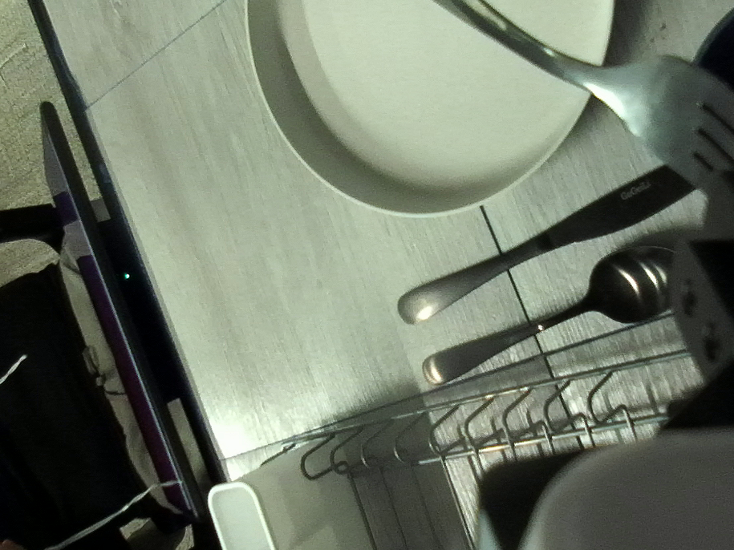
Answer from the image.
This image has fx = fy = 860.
distance camera to the spot at pixel x=333, y=420: 62.5 centimeters
spatial distance the spot at pixel x=438, y=450 to the spot at pixel x=44, y=368: 75.0 centimeters
estimated 3D distance, the spot at pixel x=489, y=379 to the spot at pixel x=333, y=420: 13.6 centimeters
depth at the spot at pixel x=489, y=379: 54.3 centimeters
the spot at pixel x=438, y=450 depth (from camera): 57.2 centimeters
est. distance the spot at pixel x=549, y=95 to the spot at pixel x=245, y=148: 23.9 centimeters
the spot at pixel x=549, y=95 camera depth: 47.7 centimeters
which farther the spot at pixel x=245, y=148 or the spot at pixel x=137, y=321: the spot at pixel x=137, y=321
